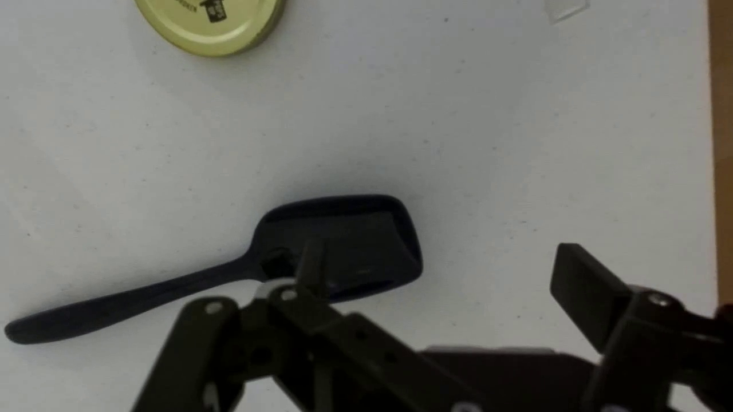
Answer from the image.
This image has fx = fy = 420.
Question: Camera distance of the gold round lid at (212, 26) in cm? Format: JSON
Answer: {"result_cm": 19}

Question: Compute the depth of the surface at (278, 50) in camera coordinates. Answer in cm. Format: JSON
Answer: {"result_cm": 20}

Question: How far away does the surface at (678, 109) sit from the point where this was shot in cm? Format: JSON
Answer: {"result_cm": 19}

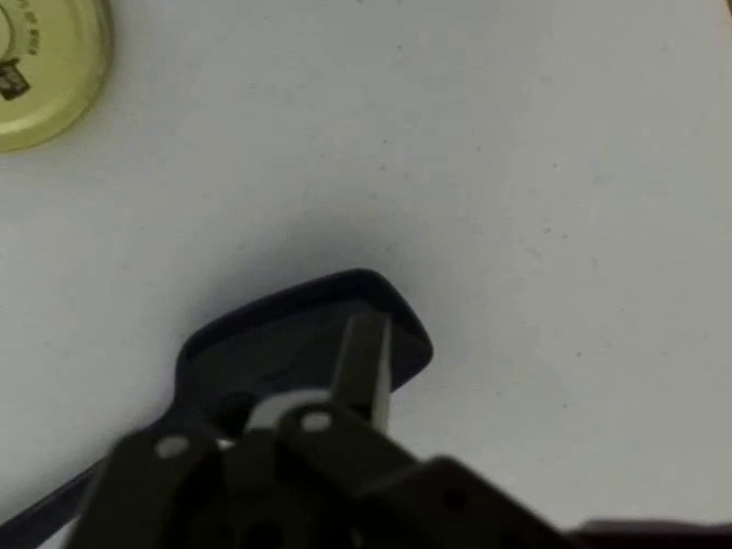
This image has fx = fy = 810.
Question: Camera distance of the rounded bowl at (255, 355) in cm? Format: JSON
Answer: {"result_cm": 28}

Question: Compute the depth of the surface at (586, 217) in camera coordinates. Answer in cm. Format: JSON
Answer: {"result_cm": 29}

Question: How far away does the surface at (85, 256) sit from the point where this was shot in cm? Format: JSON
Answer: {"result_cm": 27}

